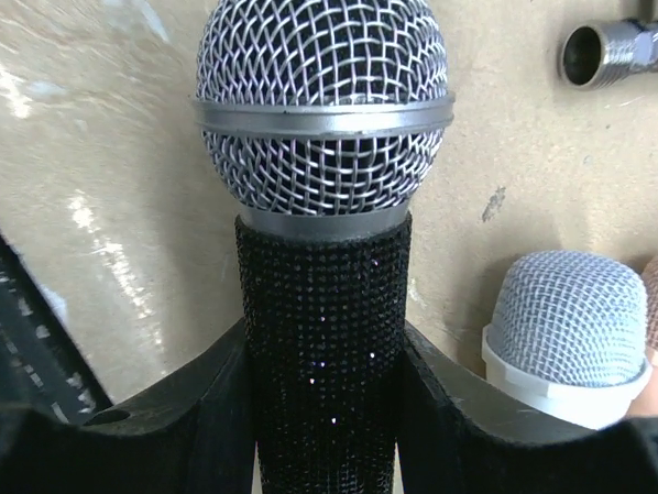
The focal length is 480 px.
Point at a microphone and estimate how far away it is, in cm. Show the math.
Position in the image: (563, 346)
Endpoints: (496, 304), (648, 363)
Size in the image = sqrt((648 - 496)^2 + (363 - 304)^2) = 163 px
Actual size ≈ 4.8 cm
Distance from the camera = focal length * actual size / size in the image = 480 * 4.8 / 163 = 14.1 cm
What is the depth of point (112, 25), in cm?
11.9
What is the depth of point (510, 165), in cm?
15.8
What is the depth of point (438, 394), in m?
0.084
